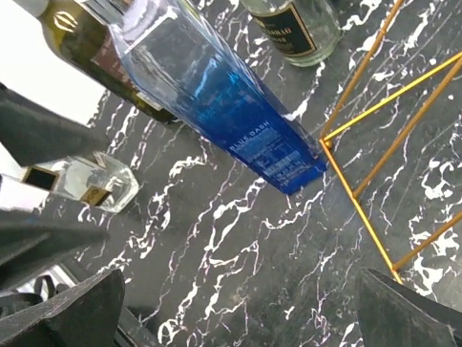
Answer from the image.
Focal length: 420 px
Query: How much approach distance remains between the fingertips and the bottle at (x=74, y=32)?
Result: The remaining forward travel before the fingers are even with the bottle at (x=74, y=32) is 0.378 metres.
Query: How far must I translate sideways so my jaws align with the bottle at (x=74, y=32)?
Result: The lateral move that lines the hand up with the bottle at (x=74, y=32) is 0.176 metres left.
